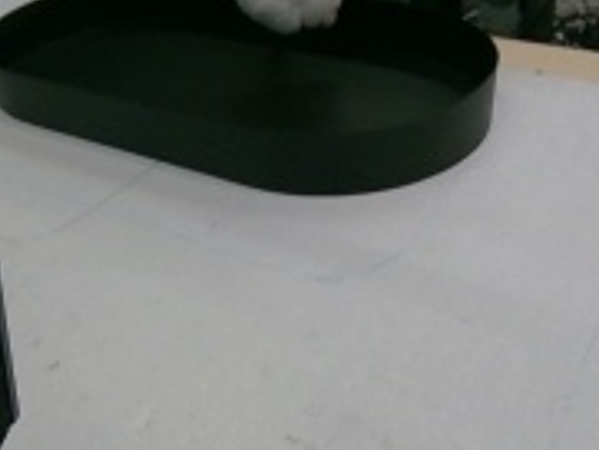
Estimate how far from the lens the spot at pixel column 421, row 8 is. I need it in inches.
15.3
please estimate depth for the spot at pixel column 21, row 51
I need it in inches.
17.6
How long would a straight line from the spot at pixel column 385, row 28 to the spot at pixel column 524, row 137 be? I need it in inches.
4.5
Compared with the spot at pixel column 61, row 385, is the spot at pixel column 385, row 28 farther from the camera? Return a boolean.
True
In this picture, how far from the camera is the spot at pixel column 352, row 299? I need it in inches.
9.8
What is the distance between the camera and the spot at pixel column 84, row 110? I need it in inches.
13.7
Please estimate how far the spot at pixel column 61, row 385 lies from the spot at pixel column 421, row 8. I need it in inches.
10.8
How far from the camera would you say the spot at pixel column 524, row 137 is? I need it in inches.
13.2
